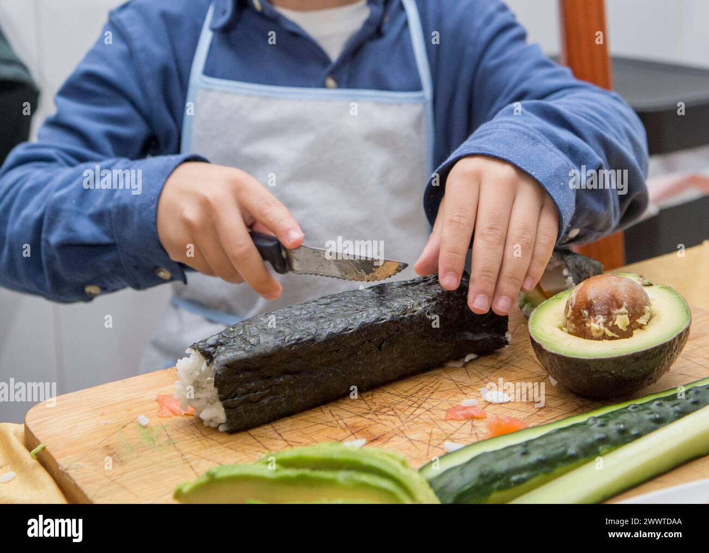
<question>Is the nori seaweed wrapper small enough across to fit a 0.9 inches opening?</question>
<answer>No.</answer>
<question>Which one's longer overall, the orange fish scrap at (x=502, y=425) or the green avocado flesh at (x=312, y=479)?</question>
<answer>The green avocado flesh.</answer>
<question>Is the shirt cuff at (x=515, y=155) more than 3.7 inches in width?</question>
<answer>No.</answer>
<question>How far is the knife from me, looking through this camera? Round it.</question>
<answer>~26 inches.</answer>
<question>What is the length of the nori seaweed wrapper at its widest or tallest, whichever is longer? Round it.</question>
<answer>~7 inches.</answer>
